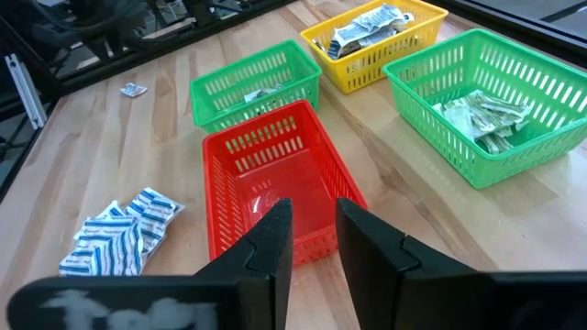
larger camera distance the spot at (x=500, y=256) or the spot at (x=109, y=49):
spot at (x=109, y=49)
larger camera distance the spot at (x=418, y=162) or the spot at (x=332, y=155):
spot at (x=418, y=162)
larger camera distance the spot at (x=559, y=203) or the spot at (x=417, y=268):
spot at (x=559, y=203)
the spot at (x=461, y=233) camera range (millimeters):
229
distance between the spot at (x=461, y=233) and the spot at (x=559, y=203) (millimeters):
76
